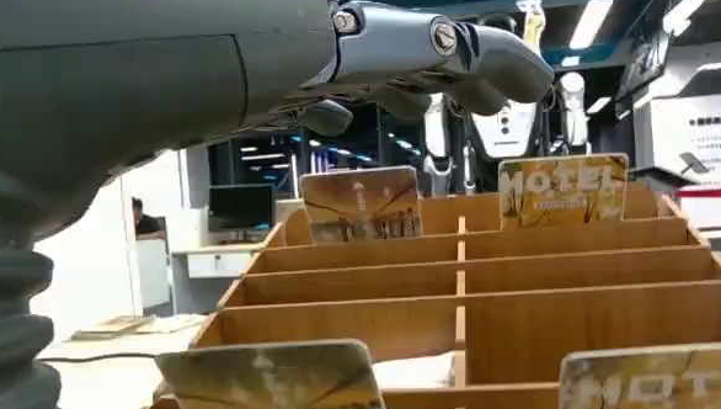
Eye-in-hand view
What distance separates the spot at pixel (544, 174) from the camera?
Options: 157 mm | 226 mm

226 mm

nearer the camera? the spot at pixel (720, 304) or the spot at pixel (537, 233)
Options: the spot at pixel (537, 233) | the spot at pixel (720, 304)

the spot at pixel (720, 304)

What's the camera depth reading for the spot at pixel (582, 189)?
Options: 488 mm | 1056 mm | 226 mm | 104 mm

226 mm

Could you check if the spot at pixel (400, 240) is closer to the camera than 100 mm?
Options: Yes | No

No

Find the distance between the spot at pixel (58, 311) and the camera.
Options: 963 mm | 1390 mm | 667 mm | 462 mm

667 mm

